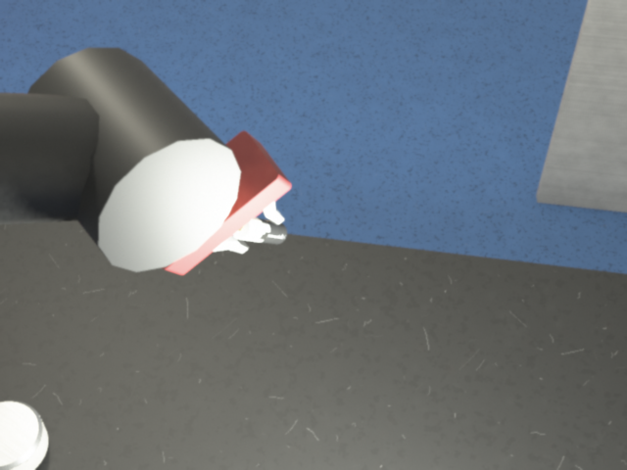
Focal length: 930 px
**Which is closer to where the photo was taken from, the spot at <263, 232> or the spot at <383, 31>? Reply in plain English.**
That's the spot at <263, 232>.

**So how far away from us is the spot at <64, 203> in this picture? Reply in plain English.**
It's about 0.469 m away.

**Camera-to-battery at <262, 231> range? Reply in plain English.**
0.712 m.

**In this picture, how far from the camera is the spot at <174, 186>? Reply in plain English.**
0.480 m or so.

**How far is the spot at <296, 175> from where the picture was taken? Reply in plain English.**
That's 2.311 m.

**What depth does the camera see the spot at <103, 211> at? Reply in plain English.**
Somewhere near 0.459 m.

